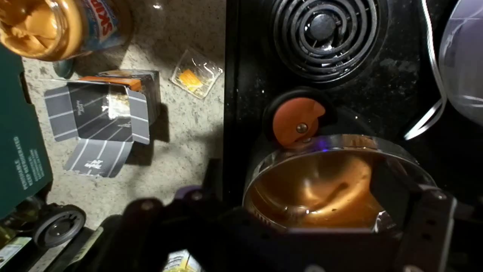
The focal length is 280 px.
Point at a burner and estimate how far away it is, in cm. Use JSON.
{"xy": [322, 26], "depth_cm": 40.4}
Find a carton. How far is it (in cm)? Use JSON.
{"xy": [104, 109], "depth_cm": 47.8}
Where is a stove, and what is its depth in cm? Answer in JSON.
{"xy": [249, 68], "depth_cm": 44.2}
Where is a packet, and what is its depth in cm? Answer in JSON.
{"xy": [194, 77], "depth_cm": 49.2}
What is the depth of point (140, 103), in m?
0.380
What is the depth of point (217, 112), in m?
0.518
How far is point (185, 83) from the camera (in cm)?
49.7
